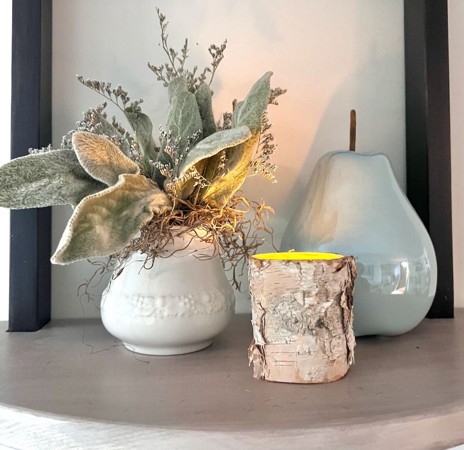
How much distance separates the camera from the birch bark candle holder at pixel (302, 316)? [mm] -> 502mm
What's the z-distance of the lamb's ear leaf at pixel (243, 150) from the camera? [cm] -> 55.1cm
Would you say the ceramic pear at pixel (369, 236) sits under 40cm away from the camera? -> no
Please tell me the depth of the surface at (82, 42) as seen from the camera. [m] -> 0.694m
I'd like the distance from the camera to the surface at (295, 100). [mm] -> 714mm
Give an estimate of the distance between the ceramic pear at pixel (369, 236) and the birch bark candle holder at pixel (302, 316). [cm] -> 12.0cm
